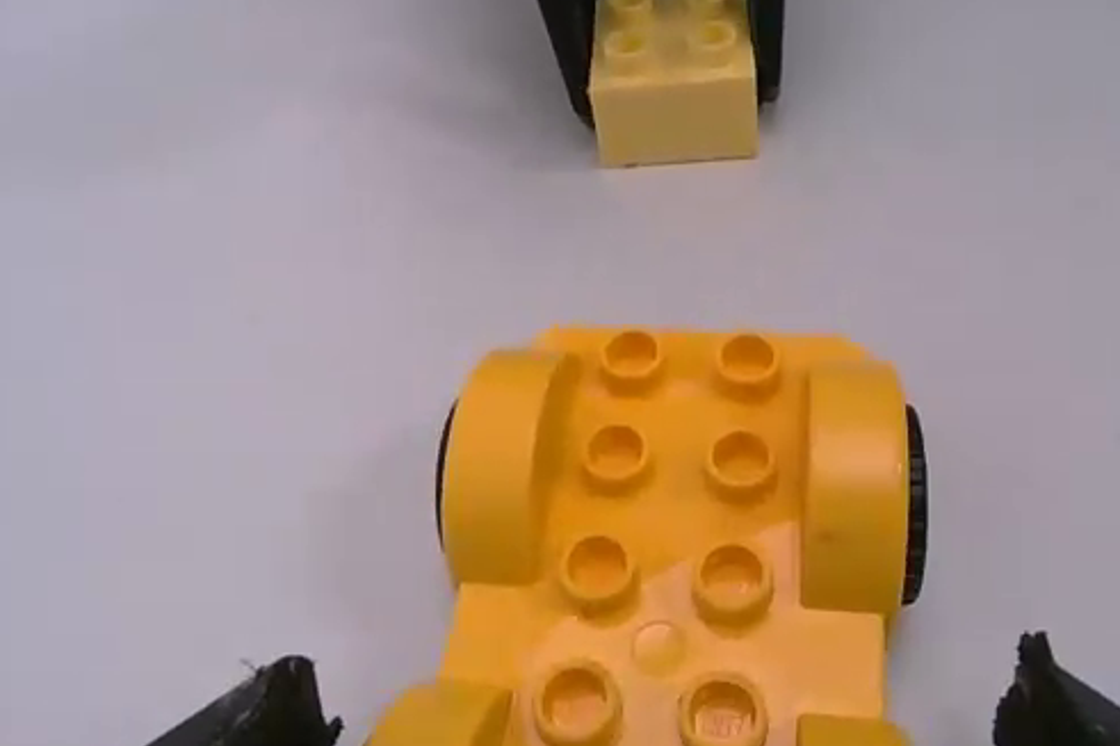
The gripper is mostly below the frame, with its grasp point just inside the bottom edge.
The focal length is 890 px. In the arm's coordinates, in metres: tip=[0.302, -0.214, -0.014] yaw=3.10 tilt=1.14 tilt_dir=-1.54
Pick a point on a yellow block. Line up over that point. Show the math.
Yellow block: at (674, 94)
Going straight down, the gripper lands at: (658, 717)
Offset right in the picture ≈ 0.004 m
Offset up in the picture ≈ 0.119 m
Picture right, in the arm's axes = (cos(yaw), sin(yaw)) = (cos(3.10), sin(3.10)) = (-0.999, 0.042)
Picture up, in the arm's axes = (-sin(yaw), cos(yaw)) = (-0.042, -0.999)
Move = offset right × picture right + offset up × picture up = 0.004 × (-0.999, 0.042) + 0.119 × (-0.042, -0.999) = (-0.009, -0.119) m
Target = tip + move = (0.302, -0.214) + (-0.009, -0.119) = (0.293, -0.333) m
Length of the move = √((-0.009)² + (-0.119)²) = 0.119 m
Lined up to begin with (within 0.02 m)? 0.119 ≥ 0.02, so no
